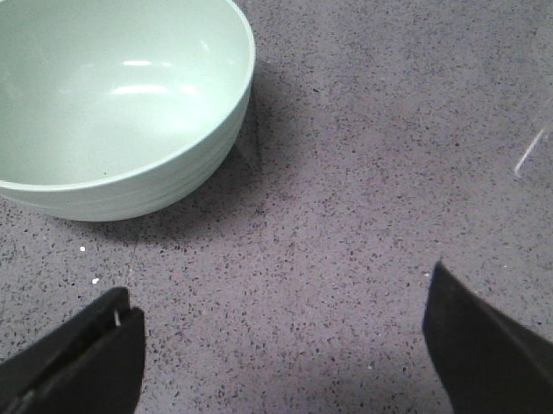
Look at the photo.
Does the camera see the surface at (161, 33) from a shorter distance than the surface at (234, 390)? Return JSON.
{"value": false}
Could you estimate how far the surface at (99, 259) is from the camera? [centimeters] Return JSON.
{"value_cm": 29.3}
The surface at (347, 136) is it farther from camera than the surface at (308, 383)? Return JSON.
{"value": true}
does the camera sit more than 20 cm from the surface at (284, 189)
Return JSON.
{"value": true}
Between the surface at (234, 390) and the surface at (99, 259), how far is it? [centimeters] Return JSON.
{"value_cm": 12.5}
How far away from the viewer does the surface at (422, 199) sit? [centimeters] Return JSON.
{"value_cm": 31.5}
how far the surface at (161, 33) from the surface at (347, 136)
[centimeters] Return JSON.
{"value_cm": 16.7}
